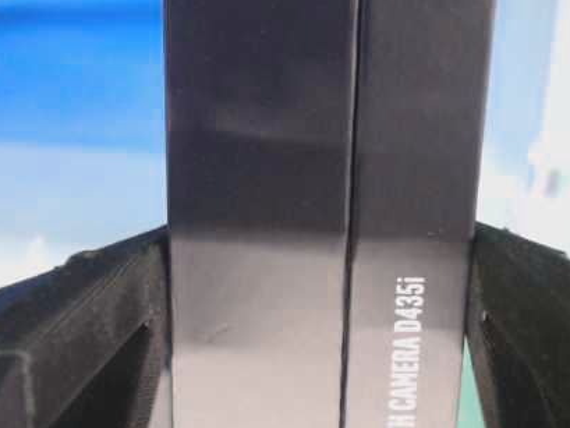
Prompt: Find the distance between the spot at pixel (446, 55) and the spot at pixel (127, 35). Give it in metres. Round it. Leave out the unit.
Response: 0.30

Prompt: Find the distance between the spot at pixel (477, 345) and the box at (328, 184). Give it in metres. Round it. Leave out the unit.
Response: 0.03

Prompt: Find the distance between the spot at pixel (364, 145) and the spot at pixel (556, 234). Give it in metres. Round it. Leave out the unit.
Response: 0.16

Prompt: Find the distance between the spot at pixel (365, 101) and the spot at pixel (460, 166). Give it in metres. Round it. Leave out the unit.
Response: 0.02

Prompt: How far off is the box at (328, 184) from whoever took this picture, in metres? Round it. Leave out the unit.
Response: 0.14

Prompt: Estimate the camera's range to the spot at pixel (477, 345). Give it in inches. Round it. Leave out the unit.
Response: 6

